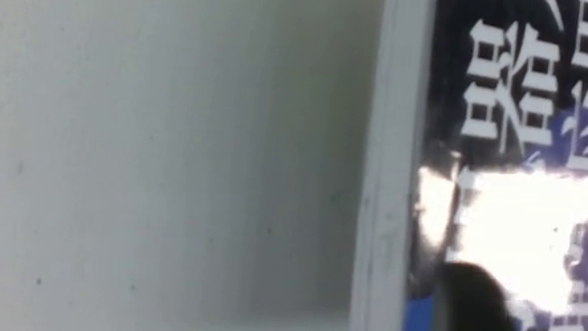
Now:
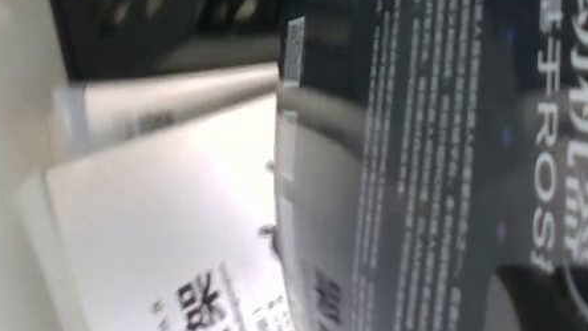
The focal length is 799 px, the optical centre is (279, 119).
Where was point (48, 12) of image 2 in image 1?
out of view
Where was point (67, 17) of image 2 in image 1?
out of view
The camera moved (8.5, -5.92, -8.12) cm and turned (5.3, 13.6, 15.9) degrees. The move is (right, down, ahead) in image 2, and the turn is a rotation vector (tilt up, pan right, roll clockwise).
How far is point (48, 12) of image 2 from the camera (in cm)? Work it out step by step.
Same point in image 1: out of view, so can't triangulate
Estimated depth ~ 40.5 cm
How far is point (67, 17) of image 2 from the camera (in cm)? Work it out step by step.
Same point in image 1: out of view, so can't triangulate
Estimated depth ~ 38.5 cm
